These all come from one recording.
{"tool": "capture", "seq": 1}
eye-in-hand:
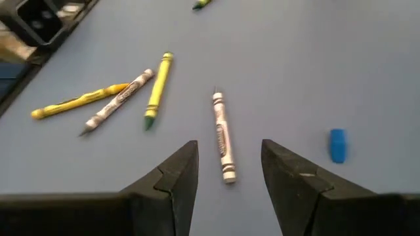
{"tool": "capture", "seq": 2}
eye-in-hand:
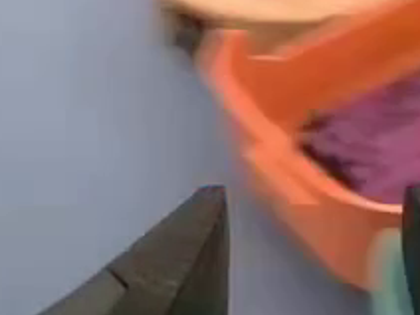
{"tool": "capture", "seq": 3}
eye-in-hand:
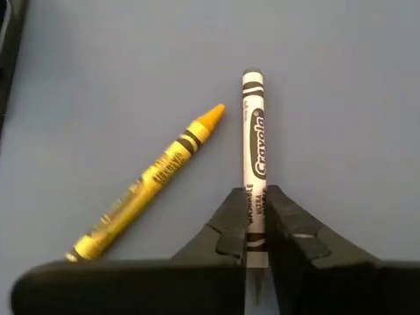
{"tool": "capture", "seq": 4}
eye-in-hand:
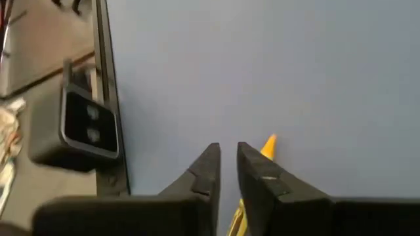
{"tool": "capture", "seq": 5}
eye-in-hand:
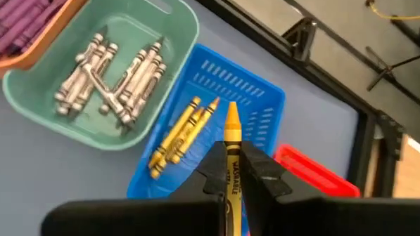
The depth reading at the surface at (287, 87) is 32.0 centimetres.
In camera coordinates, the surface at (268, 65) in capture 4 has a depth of 15.8 centimetres.
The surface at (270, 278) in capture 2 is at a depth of 22.4 centimetres.
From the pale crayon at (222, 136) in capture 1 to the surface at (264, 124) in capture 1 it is 3.9 centimetres.
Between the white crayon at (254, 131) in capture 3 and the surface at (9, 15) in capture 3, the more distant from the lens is the surface at (9, 15) in capture 3.
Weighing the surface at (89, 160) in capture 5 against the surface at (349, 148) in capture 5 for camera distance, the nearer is the surface at (89, 160) in capture 5.
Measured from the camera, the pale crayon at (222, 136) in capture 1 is 16.9 centimetres away.
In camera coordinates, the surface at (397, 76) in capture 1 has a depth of 19.2 centimetres.
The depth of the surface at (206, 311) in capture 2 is 8.6 centimetres.
